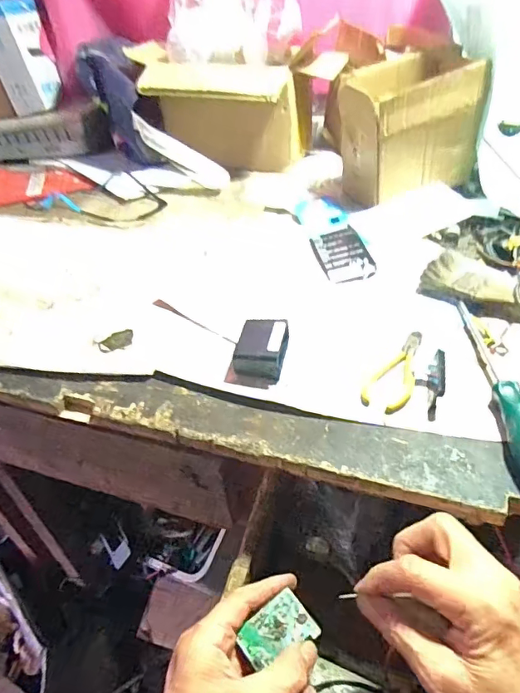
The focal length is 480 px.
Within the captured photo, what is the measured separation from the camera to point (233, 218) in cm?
64.1

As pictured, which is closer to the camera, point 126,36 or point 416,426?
point 416,426

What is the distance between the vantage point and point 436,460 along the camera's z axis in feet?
1.16

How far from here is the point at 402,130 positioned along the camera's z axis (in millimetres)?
540

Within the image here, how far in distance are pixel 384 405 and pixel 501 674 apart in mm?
187

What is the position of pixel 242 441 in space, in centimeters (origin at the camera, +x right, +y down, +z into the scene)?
(-1.4, 7.5, 37.6)

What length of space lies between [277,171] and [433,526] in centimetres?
57.4

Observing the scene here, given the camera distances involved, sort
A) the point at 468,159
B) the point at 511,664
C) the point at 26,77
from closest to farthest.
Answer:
the point at 511,664
the point at 468,159
the point at 26,77

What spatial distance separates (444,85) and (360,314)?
27.6 cm

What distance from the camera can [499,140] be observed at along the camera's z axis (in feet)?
2.42

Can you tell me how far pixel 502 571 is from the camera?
0.961 feet

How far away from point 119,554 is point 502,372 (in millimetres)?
725

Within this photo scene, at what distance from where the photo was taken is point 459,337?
17.37 inches

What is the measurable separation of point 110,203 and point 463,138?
0.48m

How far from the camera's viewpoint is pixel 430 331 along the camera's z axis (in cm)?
45.0

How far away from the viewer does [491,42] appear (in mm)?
695

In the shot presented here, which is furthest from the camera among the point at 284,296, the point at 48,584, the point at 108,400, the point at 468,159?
the point at 48,584

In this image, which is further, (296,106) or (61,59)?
(61,59)

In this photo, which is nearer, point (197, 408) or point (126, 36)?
point (197, 408)

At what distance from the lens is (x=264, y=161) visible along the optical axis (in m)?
0.73

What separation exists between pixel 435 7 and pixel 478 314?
1.695ft

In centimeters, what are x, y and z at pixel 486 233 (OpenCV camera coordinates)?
(26.8, -13.4, 56.8)

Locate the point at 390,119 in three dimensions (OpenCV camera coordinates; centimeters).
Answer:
(14.2, -24.8, 52.3)
